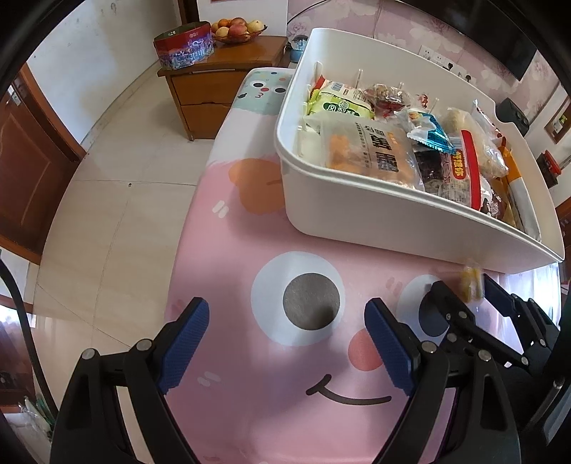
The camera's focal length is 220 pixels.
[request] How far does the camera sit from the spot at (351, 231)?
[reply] 13.7 centimetres
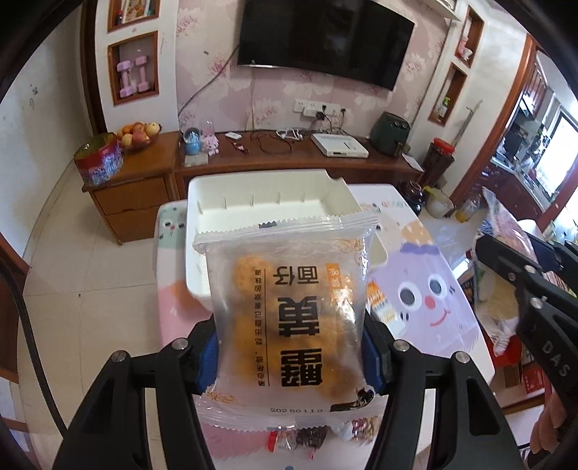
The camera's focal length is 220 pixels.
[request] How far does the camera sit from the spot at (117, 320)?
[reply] 82.7 centimetres
